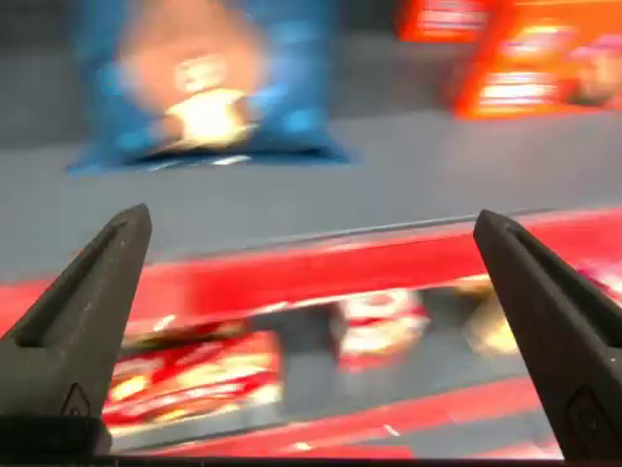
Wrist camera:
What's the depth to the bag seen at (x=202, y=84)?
23.8 cm

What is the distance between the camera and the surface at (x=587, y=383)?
7.9 cm

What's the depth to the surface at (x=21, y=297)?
22.8 cm

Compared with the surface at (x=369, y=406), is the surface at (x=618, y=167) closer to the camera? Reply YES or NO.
YES

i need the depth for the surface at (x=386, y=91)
37.6 cm

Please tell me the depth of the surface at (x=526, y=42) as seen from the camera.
31.0 cm

